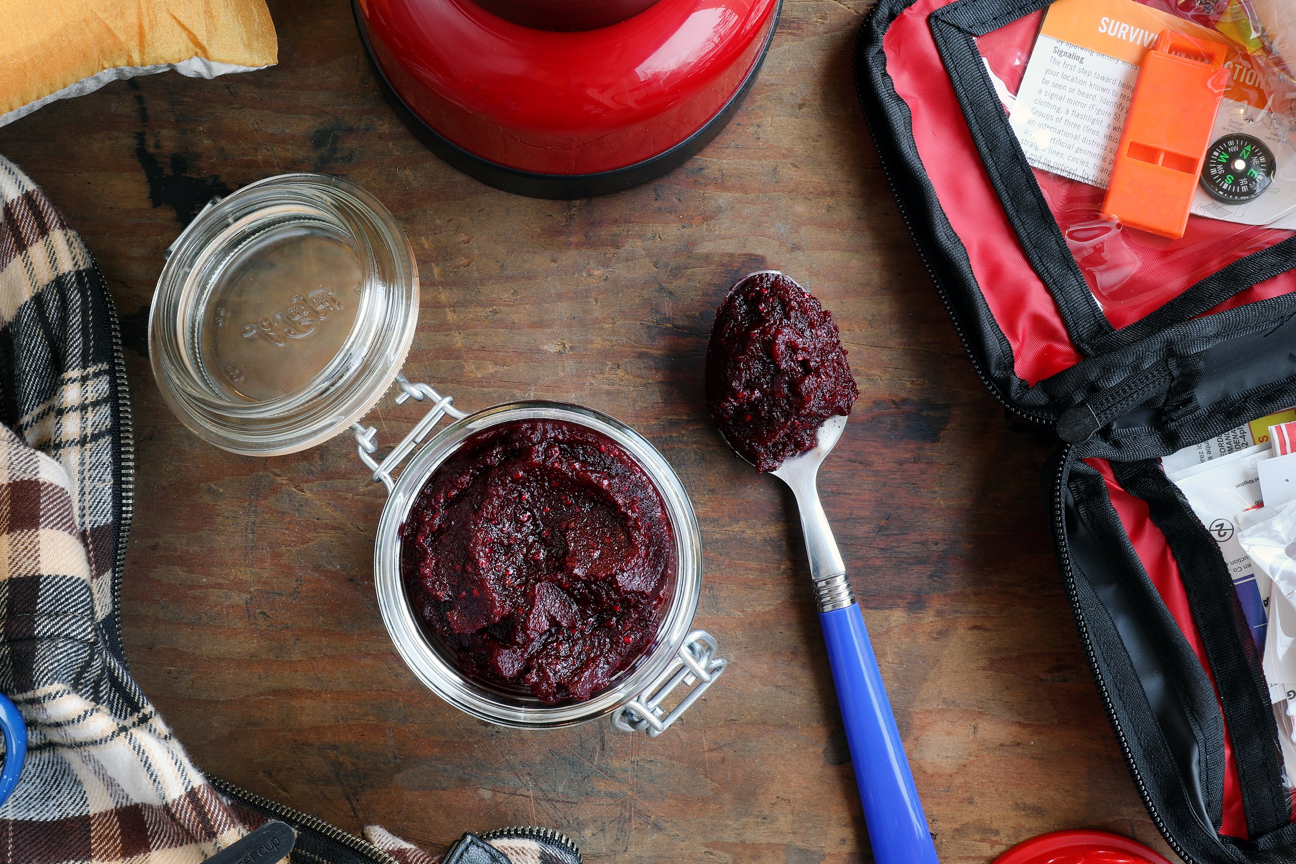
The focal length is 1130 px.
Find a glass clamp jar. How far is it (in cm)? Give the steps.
Position in the image: (326, 361)
Endpoints: (193, 224), (679, 714)
Size in pixels = sqrt((679 - 193)**2 + (714 - 224)**2) = 690 px
Actual size ~ 19.6 cm
Depth = focal length * actual size / size in pixels = 1130 * 19.6 / 690 = 32.1 cm
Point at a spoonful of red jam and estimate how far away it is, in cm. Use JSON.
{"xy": [788, 443], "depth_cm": 31.2}
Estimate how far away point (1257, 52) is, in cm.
30.3
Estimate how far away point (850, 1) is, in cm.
32.7
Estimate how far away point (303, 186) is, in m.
0.32
